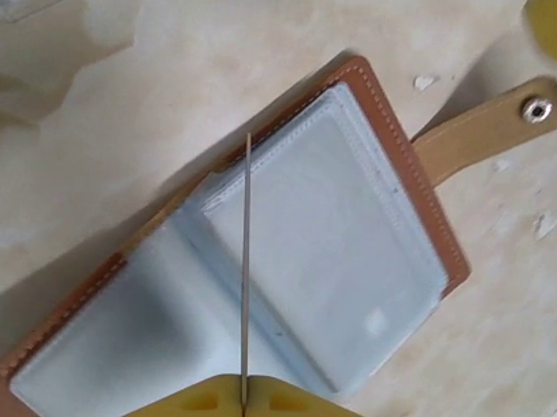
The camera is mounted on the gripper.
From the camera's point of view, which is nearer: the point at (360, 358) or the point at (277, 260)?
The point at (277, 260)
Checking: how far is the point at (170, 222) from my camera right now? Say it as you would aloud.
Sixteen centimetres
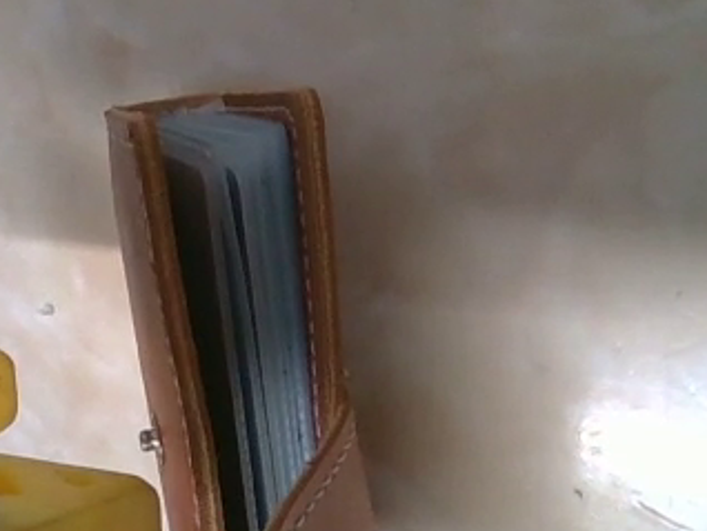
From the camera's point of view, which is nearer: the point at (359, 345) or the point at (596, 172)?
The point at (596, 172)
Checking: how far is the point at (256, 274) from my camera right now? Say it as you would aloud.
Fifteen centimetres
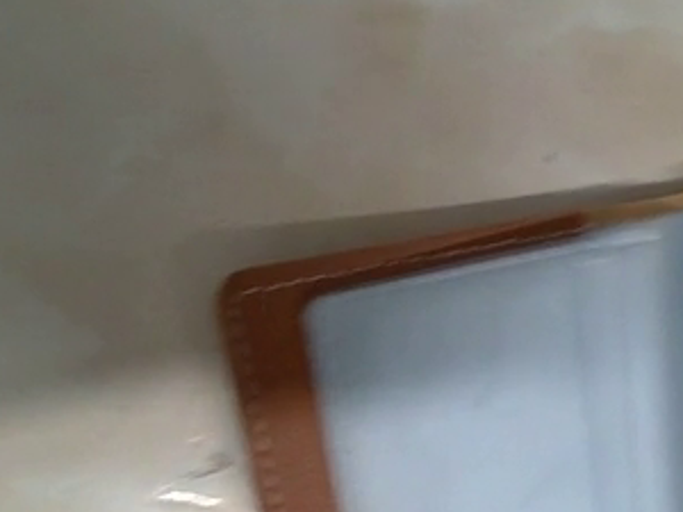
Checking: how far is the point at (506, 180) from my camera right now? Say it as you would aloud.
Fourteen centimetres
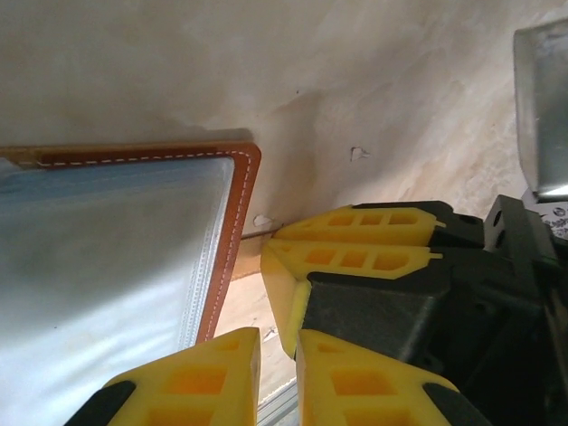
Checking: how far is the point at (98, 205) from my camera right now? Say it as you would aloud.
Eight centimetres
